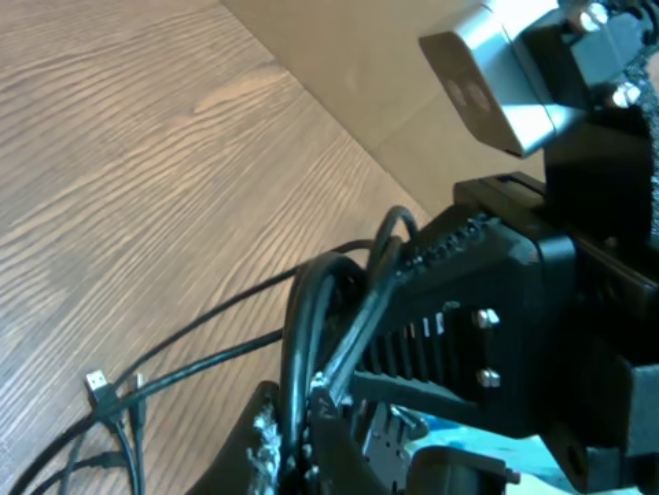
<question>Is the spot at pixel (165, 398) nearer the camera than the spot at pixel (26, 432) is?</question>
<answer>No.</answer>
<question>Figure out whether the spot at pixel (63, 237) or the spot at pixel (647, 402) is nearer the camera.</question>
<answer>The nearer one is the spot at pixel (647, 402).</answer>
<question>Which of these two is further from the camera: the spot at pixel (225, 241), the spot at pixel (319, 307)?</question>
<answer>That's the spot at pixel (225, 241).</answer>
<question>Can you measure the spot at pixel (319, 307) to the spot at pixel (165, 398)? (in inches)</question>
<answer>My estimate is 12.3 inches.</answer>
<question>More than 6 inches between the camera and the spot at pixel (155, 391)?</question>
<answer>Yes.</answer>
